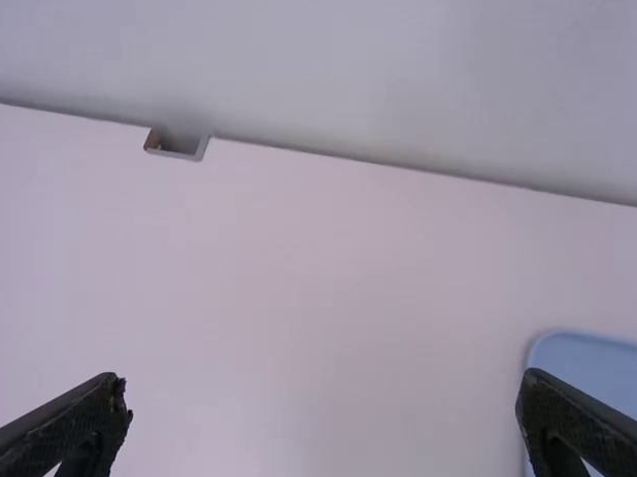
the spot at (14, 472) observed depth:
6.2 cm
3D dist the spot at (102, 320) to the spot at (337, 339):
20.6 cm
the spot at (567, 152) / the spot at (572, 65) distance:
10.3 cm
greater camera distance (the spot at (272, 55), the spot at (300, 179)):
The spot at (300, 179)
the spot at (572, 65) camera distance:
30.3 cm
